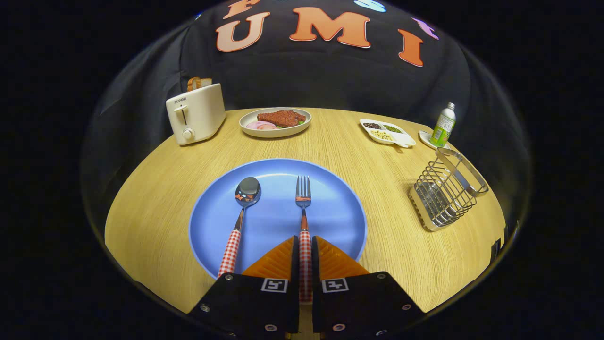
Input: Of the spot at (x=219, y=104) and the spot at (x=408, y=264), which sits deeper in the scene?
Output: the spot at (x=219, y=104)
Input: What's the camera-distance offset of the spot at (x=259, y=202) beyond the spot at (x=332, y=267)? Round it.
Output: ~12cm
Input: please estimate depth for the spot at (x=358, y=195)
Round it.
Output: ~22cm
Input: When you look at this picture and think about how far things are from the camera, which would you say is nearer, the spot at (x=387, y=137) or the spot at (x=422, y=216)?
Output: the spot at (x=422, y=216)
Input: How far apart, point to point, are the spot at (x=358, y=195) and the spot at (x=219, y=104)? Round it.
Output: ~48cm
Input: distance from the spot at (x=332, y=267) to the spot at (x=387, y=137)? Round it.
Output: ~38cm
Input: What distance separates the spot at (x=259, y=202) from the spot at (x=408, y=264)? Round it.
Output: ~22cm
